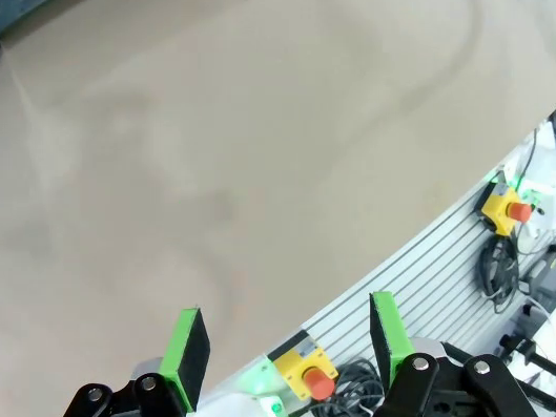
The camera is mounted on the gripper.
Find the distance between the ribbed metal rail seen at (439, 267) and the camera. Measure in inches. Approx. 26.5 in
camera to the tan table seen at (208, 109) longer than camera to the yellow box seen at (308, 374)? No
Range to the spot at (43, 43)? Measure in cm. Approx. 25.9 cm
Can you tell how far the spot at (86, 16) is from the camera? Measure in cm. Approx. 26.9 cm
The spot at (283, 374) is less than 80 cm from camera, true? Yes
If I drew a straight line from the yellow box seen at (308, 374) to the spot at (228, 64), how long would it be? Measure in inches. Approx. 17.2 in
